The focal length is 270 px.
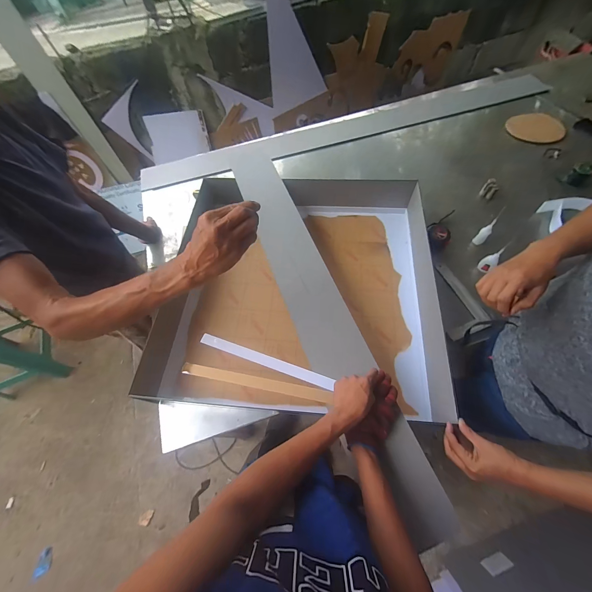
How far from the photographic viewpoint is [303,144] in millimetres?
1283

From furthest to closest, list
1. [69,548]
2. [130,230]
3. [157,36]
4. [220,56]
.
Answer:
[220,56] > [157,36] > [69,548] > [130,230]

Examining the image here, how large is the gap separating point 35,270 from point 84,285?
0.249 m

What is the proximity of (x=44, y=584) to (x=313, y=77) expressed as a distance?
9.120ft

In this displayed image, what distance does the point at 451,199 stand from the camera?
1037 millimetres

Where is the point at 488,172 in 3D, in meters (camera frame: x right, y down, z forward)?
(0.748, -0.480, 1.066)

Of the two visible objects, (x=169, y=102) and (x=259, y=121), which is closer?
(x=169, y=102)

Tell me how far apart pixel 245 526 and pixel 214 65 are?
6.407ft

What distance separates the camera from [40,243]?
1.825ft

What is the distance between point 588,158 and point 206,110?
1833mm

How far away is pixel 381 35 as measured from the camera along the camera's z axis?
5.126ft

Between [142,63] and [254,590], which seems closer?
[254,590]

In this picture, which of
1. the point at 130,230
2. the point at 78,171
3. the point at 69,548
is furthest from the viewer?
the point at 78,171

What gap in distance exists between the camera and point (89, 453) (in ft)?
4.460

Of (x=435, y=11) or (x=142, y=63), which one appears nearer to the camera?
(x=142, y=63)

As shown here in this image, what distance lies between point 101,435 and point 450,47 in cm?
302.8

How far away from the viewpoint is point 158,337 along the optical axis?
749mm

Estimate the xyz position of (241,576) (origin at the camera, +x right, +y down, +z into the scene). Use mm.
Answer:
(-53, 270, 264)

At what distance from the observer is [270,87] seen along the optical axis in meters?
1.644

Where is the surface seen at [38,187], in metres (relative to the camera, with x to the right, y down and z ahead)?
(-0.551, -0.233, 0.587)

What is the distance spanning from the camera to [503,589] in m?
0.974

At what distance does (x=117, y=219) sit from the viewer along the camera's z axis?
97.5cm

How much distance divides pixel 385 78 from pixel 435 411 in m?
2.013
